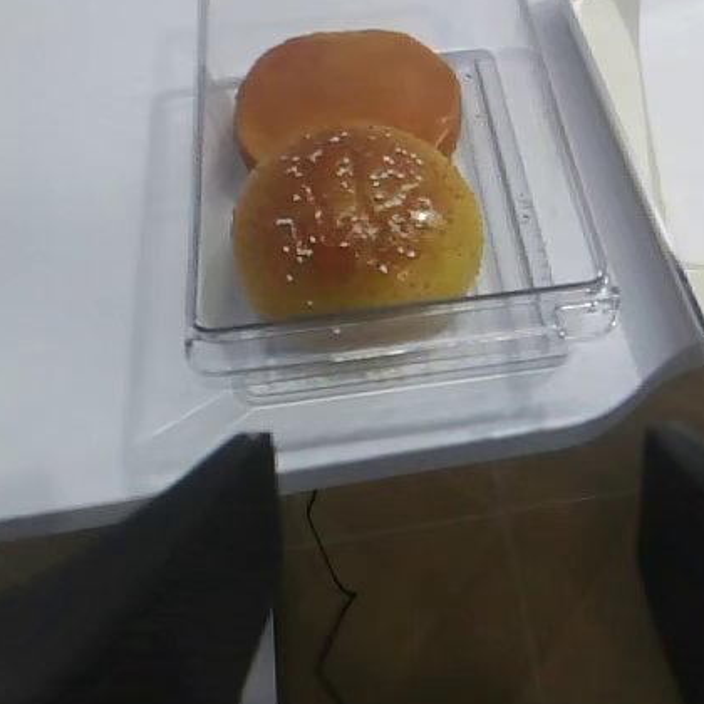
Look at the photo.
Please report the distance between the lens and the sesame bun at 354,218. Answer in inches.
10.7in
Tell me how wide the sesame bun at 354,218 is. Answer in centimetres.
8.6cm
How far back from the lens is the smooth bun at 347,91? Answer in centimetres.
34.6cm
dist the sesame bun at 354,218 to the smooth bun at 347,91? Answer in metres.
0.097m
